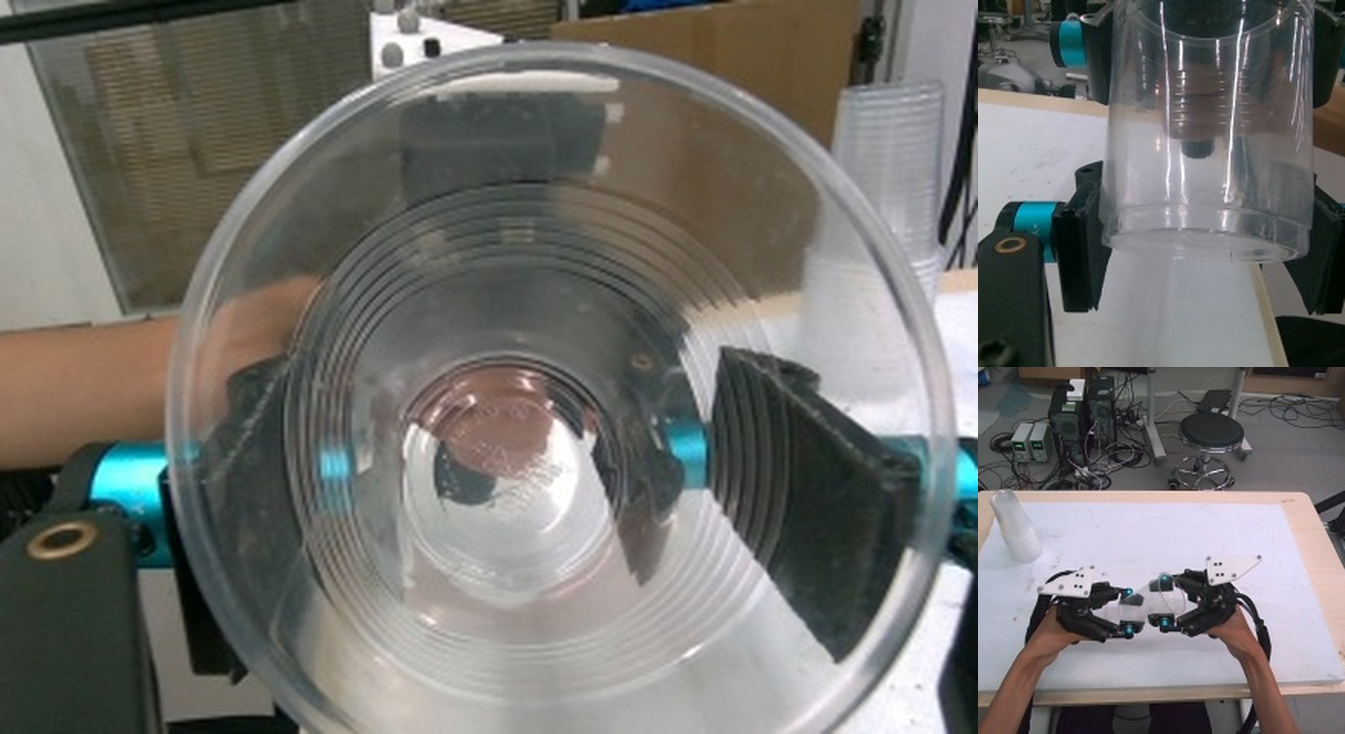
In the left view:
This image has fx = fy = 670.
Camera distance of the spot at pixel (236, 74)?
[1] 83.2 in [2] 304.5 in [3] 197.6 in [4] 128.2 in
1

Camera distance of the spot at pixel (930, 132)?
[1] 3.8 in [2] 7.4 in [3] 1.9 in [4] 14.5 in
4

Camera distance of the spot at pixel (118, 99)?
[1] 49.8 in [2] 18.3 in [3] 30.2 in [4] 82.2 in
4

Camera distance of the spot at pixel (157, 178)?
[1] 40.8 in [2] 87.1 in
2

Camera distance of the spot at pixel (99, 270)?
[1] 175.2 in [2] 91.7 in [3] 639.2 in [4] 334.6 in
2

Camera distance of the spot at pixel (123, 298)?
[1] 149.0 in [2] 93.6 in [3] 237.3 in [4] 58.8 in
2

